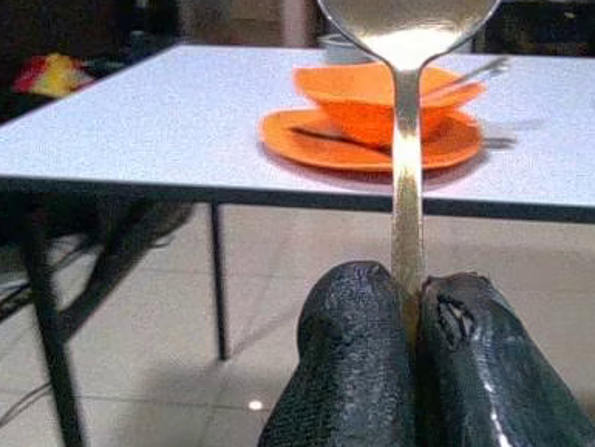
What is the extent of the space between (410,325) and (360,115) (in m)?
0.475

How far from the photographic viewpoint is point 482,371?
0.065m

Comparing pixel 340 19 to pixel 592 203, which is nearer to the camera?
pixel 340 19

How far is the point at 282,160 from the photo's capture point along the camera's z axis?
0.562m

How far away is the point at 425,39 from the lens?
12.2 cm

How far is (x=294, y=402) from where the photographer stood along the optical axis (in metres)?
0.072

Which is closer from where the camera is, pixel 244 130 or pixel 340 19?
pixel 340 19

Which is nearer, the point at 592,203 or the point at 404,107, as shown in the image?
the point at 404,107

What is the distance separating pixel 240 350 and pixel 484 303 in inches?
49.37

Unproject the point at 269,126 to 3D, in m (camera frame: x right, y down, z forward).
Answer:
(-0.026, -0.092, 0.612)

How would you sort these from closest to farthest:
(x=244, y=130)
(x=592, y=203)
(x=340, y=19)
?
(x=340, y=19)
(x=592, y=203)
(x=244, y=130)

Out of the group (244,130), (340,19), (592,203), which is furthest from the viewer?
(244,130)

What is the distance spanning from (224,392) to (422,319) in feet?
3.819

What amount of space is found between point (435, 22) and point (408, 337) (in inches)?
2.67

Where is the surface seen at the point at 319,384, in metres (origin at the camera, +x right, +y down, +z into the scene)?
(0.003, 0.018, 0.071)

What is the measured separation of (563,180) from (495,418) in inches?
19.81

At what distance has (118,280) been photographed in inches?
32.63

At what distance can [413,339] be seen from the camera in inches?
3.25

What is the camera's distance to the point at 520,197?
1.581 feet

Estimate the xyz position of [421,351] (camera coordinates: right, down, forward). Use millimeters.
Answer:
(15, 16, 77)

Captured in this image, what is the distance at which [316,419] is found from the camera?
0.213ft

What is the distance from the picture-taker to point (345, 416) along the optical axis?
2.46 inches

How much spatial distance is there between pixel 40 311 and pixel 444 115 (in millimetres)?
473
